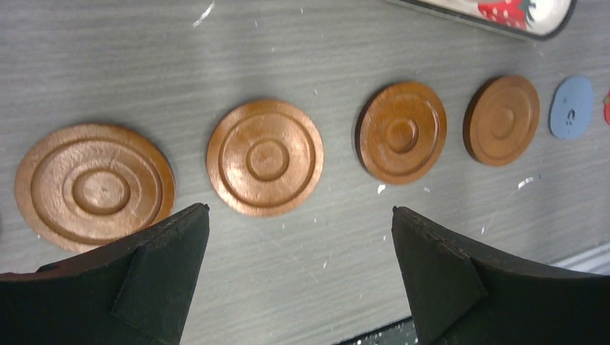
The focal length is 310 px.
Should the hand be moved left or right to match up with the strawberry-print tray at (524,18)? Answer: right
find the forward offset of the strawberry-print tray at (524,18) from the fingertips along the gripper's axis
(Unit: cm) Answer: 27.7
